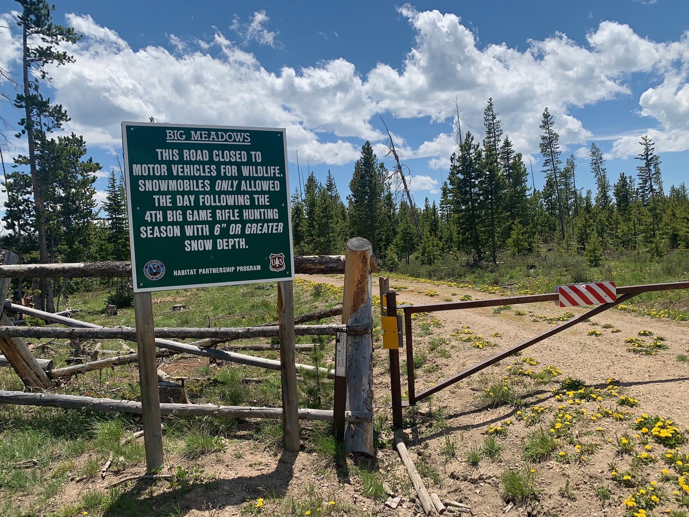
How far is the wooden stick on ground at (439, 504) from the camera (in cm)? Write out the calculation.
Endpoints: (430, 493), (443, 512)
True size ≈ 20.5 cm
Size in pixels = √((443 - 430)² + (512 - 493)²) = 23 px
Focal length ≈ 390 px
Distance = focal length × true size / size in pixels = 390 × 20.5 / 23 = 347.6 cm
